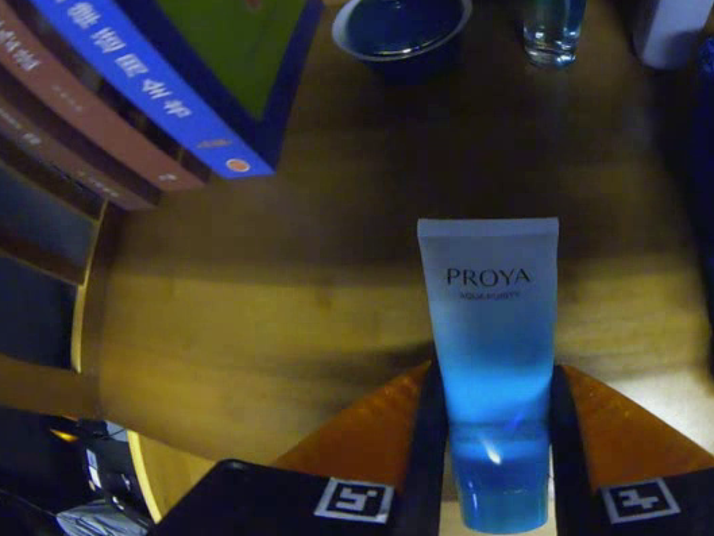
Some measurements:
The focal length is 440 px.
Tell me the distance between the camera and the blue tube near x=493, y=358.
The z-distance from the camera to the blue tube near x=493, y=358 is 12.2 cm.
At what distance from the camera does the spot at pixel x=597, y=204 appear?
From the lens, the spot at pixel x=597, y=204 is about 17.6 cm away.
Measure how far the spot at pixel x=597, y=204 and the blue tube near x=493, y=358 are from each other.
The straight-line distance between the spot at pixel x=597, y=204 and the blue tube near x=493, y=358 is 10.8 cm.
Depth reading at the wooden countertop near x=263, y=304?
The depth of the wooden countertop near x=263, y=304 is 22.0 cm.
